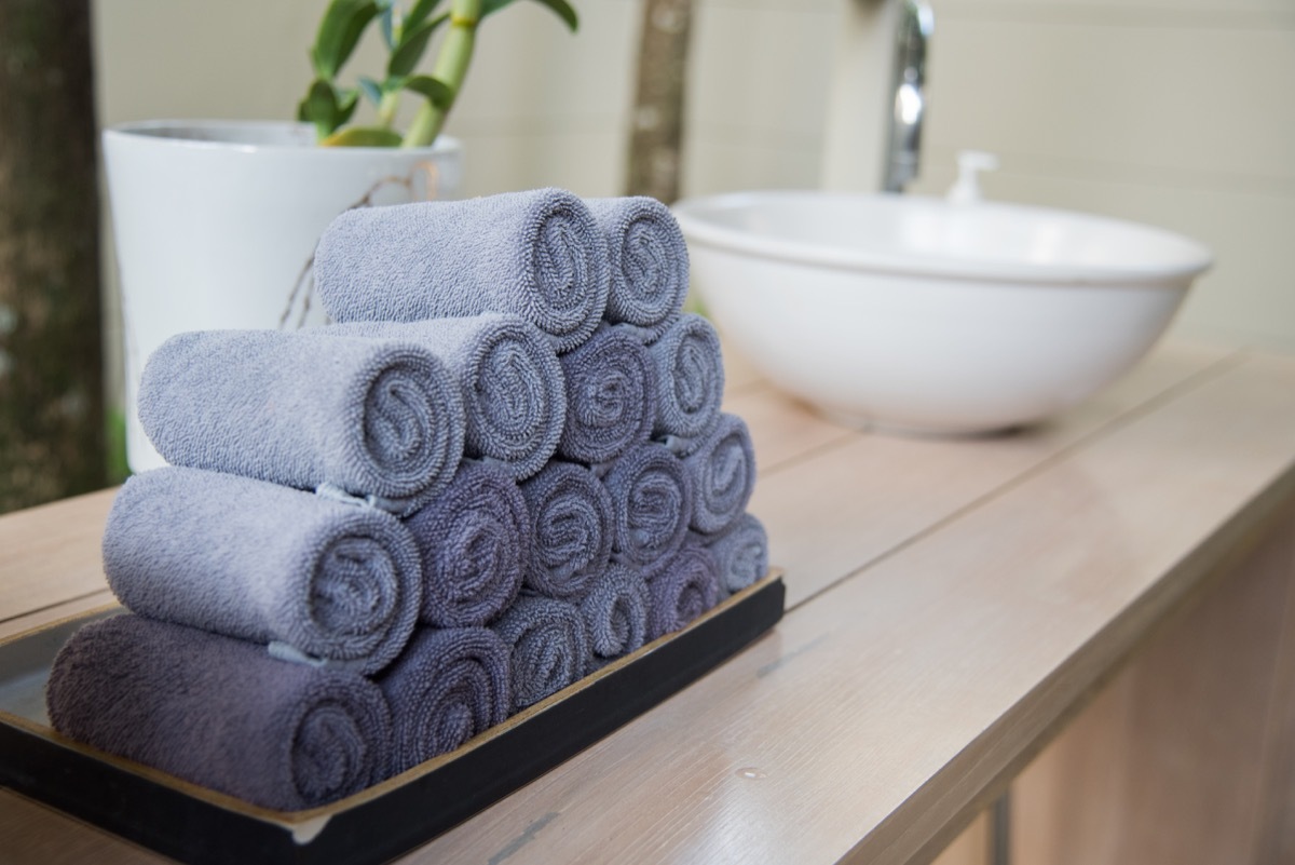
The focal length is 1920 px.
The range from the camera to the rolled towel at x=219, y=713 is 815mm.
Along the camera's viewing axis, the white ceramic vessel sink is 1371mm out.
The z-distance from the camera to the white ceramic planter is 1105mm.
